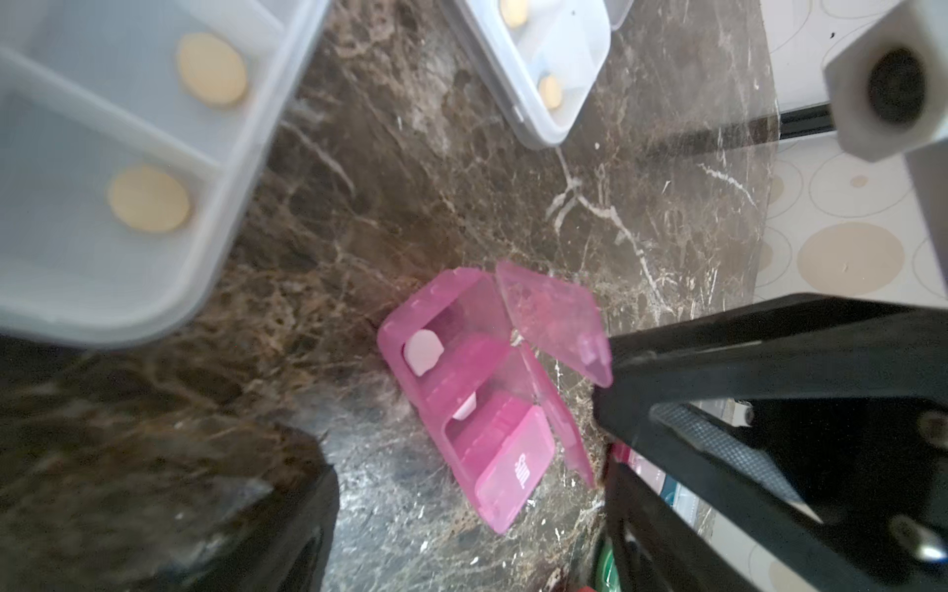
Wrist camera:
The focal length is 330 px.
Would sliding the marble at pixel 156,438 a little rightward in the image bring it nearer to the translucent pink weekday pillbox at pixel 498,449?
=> yes
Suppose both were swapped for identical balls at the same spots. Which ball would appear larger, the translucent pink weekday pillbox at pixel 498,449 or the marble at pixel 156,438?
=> the marble
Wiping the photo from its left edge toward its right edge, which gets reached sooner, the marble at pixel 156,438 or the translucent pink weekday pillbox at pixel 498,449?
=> the marble
